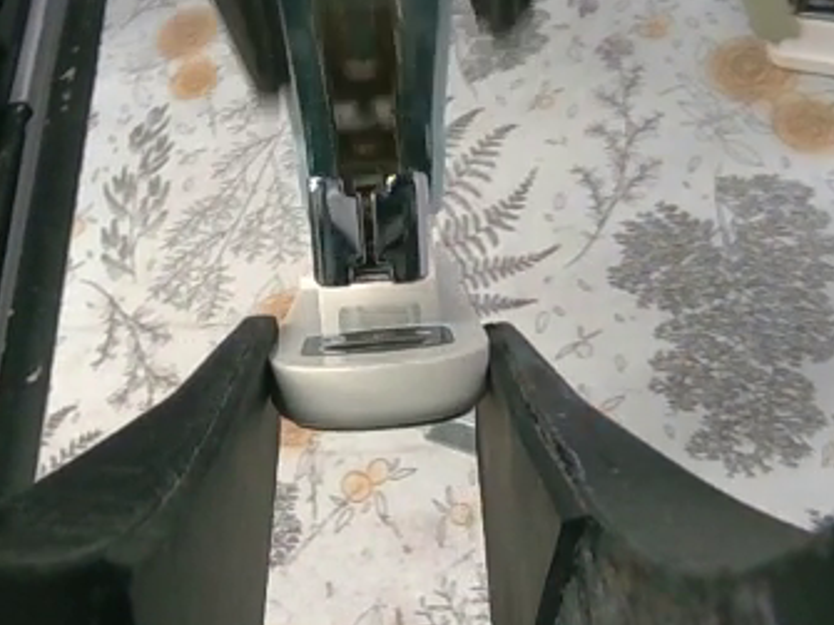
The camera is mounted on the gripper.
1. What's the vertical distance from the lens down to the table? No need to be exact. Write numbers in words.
thirty-five centimetres
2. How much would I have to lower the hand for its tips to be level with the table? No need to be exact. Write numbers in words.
twenty-two centimetres
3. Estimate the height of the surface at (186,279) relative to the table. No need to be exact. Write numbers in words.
zero centimetres
